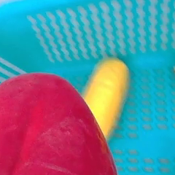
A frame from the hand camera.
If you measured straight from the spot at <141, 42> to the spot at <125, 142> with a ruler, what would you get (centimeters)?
Estimated: 11.0 centimeters.
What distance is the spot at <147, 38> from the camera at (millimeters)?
About 327 millimeters from the camera.
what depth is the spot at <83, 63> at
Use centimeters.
Maybe 36.5 centimeters.
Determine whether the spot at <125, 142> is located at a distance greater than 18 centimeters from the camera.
Yes
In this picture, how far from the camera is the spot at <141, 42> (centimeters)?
It's about 33.3 centimeters away.
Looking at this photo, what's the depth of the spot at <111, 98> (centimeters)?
Estimated at 30.4 centimeters.
